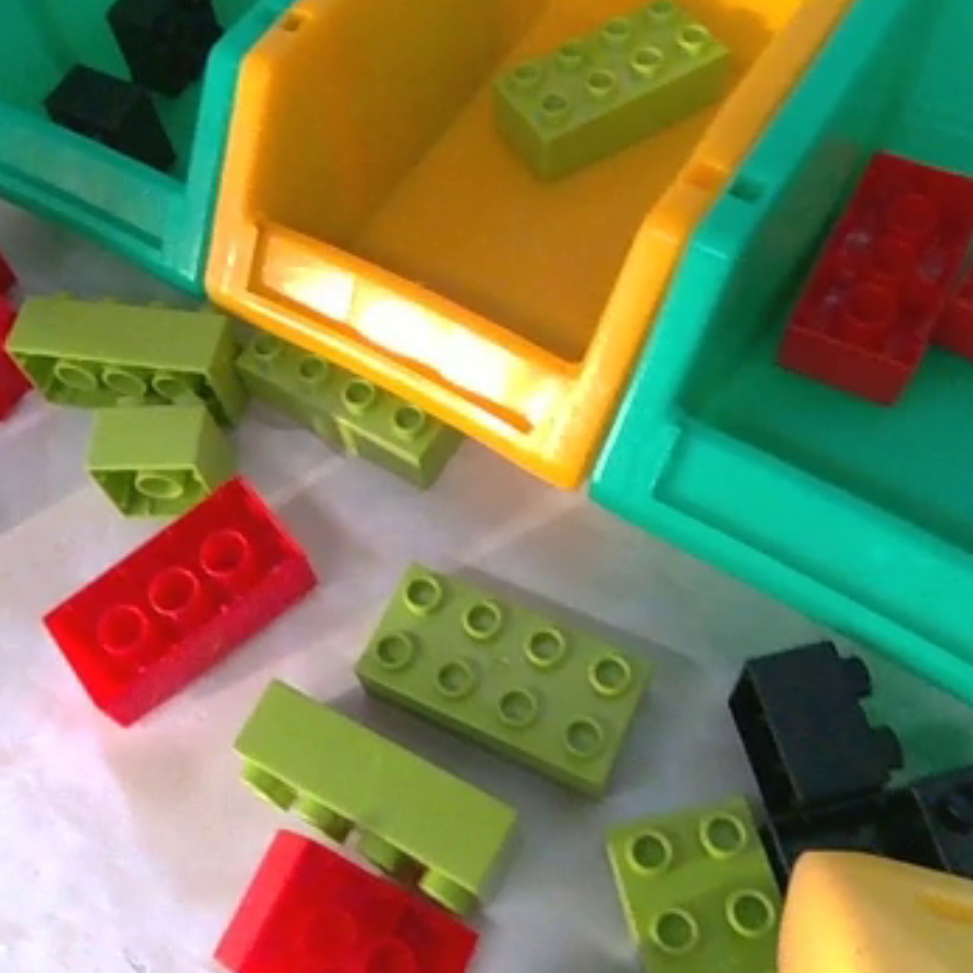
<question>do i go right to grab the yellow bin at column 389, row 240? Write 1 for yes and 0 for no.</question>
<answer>1</answer>
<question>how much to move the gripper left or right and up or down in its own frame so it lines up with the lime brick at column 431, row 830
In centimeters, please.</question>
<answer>right by 2.2 centimetres and down by 9.5 centimetres</answer>
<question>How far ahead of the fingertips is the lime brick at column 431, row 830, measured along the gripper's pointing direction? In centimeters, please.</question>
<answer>~11.2 centimetres</answer>
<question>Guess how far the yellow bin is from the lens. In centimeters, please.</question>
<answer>~34.3 centimetres</answer>
